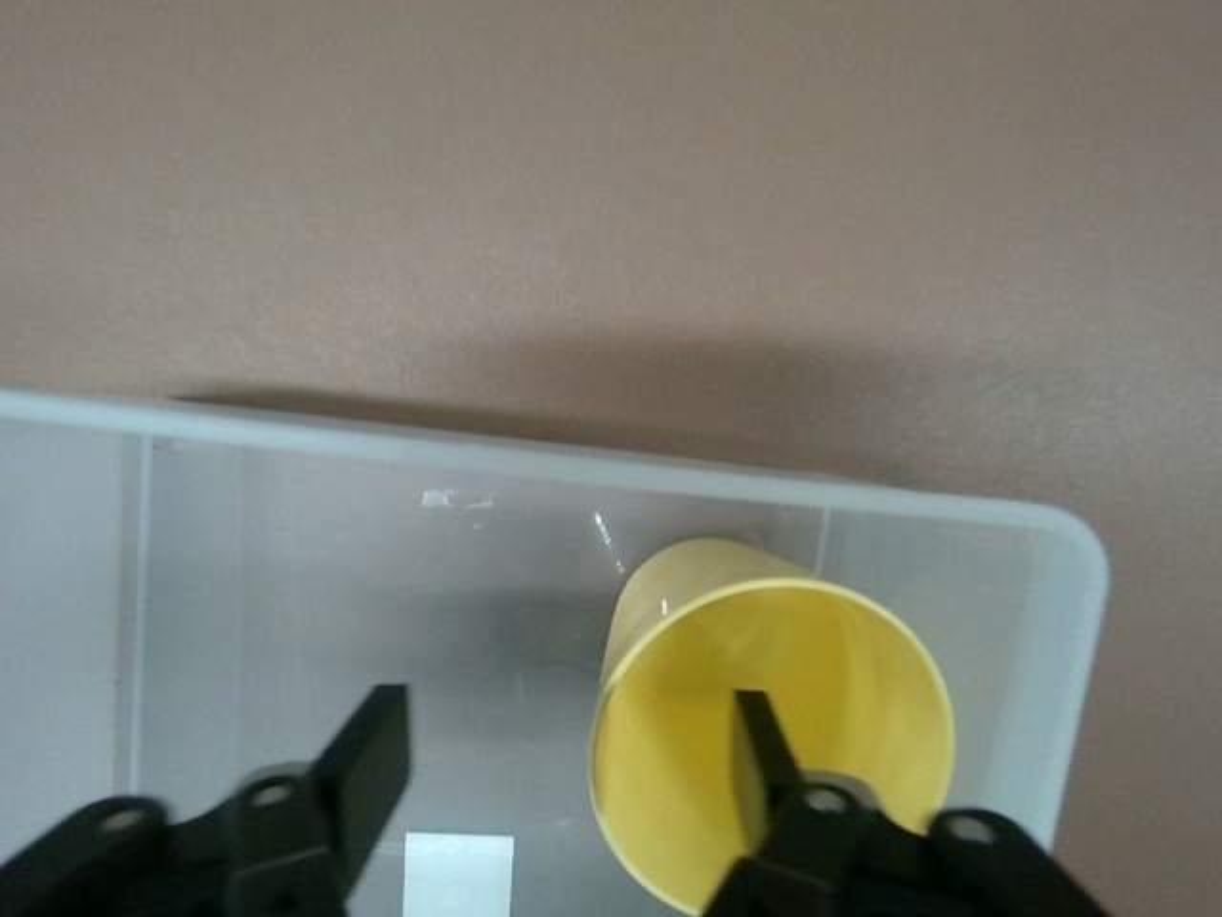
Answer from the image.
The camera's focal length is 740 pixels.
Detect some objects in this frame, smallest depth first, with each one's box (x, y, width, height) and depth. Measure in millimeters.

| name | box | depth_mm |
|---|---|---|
| yellow plastic cup | [590, 539, 365, 374] | 196 |
| clear plastic bin | [0, 392, 1107, 525] | 223 |

